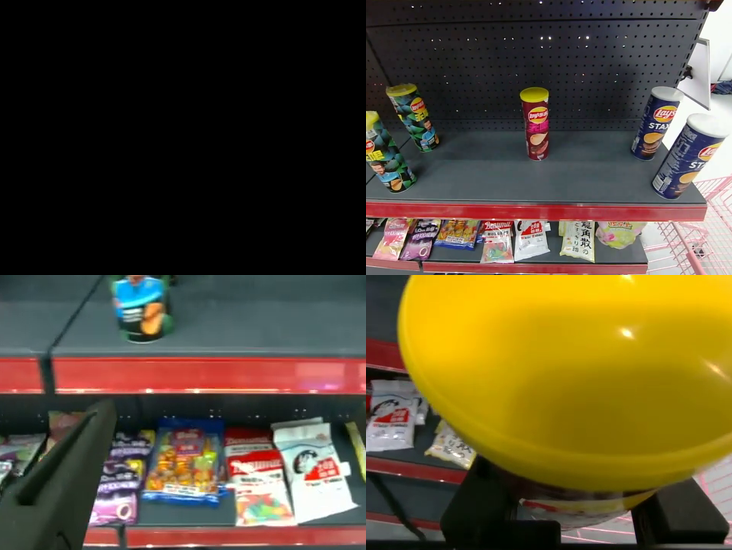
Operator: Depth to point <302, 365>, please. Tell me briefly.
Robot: Point <302, 365> has a depth from the camera of 33.3 cm.
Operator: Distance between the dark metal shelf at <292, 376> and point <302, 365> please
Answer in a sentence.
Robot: The distance of the dark metal shelf at <292, 376> from point <302, 365> is about 1.6 cm.
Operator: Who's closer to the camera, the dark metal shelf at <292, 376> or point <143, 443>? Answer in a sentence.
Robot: In the depth comparison of the dark metal shelf at <292, 376> and point <143, 443>, the closer one is the dark metal shelf at <292, 376>.
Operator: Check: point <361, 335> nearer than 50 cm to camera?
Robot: yep
